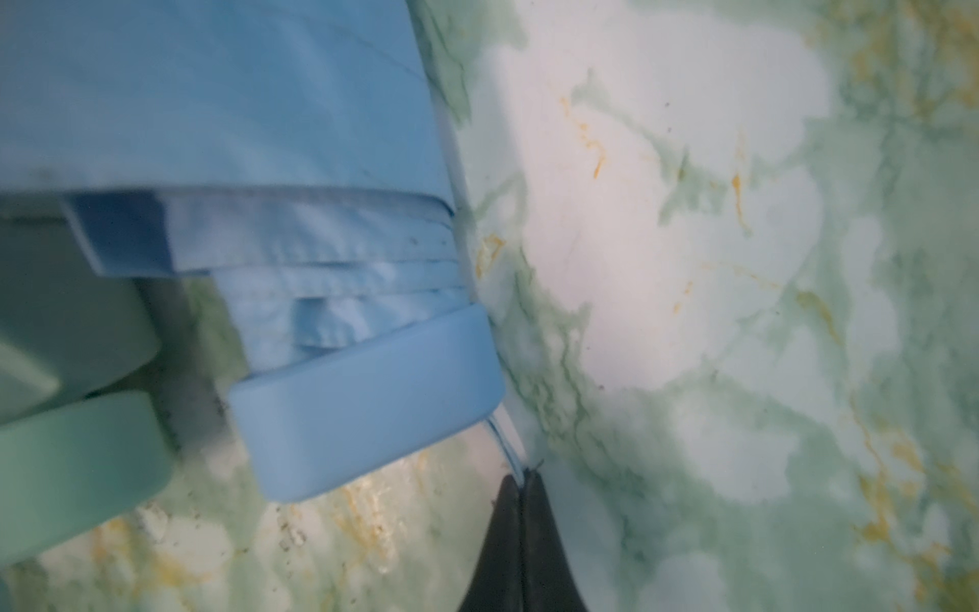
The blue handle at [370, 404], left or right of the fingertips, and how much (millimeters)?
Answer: 26 to the left
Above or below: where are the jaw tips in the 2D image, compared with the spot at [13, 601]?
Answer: above
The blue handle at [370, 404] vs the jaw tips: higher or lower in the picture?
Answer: higher
